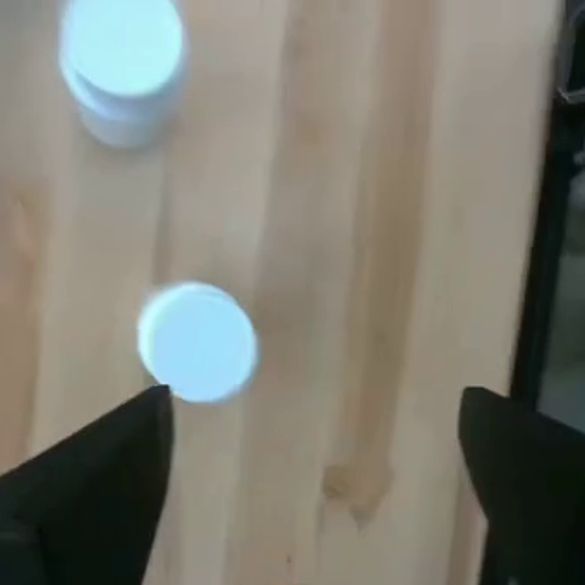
Prompt: how far ahead along the gripper direction is the round cap at (198,337)
Answer in a sentence.
Response: The fingertips would draw level with the round cap at (198,337) after a forward move of 0.083 m.

Prompt: What's the left-right separation from the fingertips to the round cap at (198,337)? Answer in a sentence.
Response: The left/right displacement of the round cap at (198,337) relative to the tool tip is 0.035 m left.

